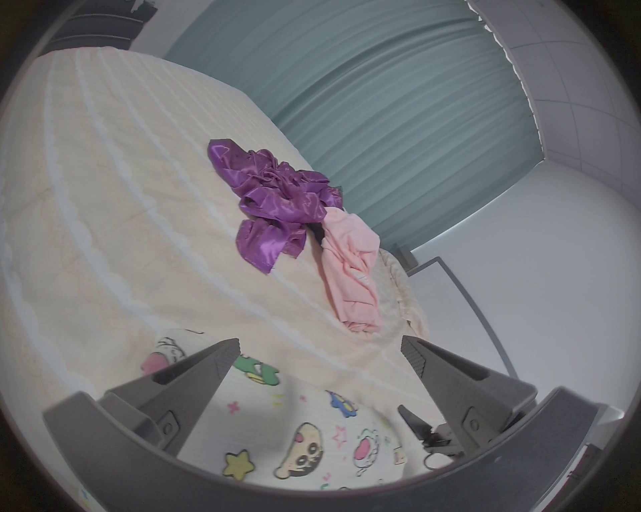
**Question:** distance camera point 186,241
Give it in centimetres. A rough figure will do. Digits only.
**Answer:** 15

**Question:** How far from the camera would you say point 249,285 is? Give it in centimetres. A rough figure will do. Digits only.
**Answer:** 20

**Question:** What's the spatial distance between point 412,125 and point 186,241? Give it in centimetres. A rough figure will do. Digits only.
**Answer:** 164

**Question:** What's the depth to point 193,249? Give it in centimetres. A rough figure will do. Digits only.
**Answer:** 16

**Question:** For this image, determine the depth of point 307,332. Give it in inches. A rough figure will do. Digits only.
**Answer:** 9

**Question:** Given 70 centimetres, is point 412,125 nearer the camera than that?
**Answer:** no

